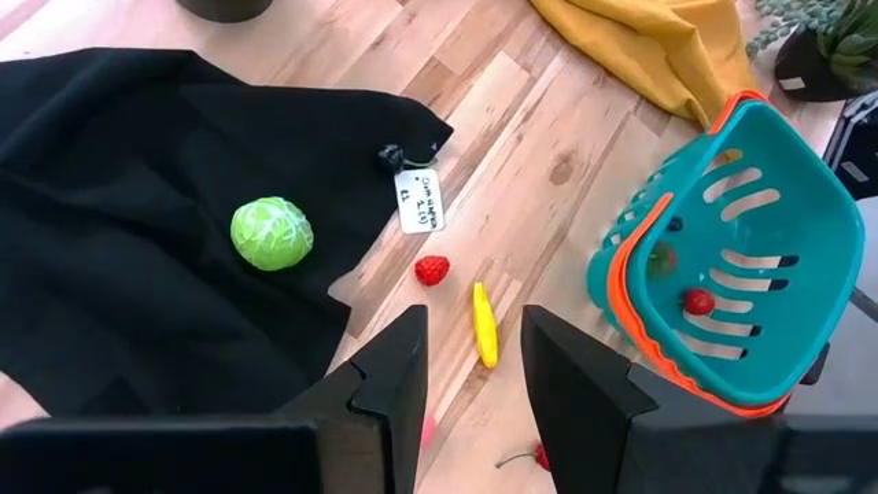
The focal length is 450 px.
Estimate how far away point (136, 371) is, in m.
0.27
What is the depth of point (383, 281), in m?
0.34
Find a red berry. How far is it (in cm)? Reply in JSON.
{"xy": [431, 266], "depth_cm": 33.8}
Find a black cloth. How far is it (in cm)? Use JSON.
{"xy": [151, 328], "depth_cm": 27.1}
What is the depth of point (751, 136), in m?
0.38
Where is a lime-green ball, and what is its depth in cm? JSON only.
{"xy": [272, 235], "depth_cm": 28.2}
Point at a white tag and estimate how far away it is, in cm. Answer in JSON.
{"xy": [419, 196], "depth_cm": 35.7}
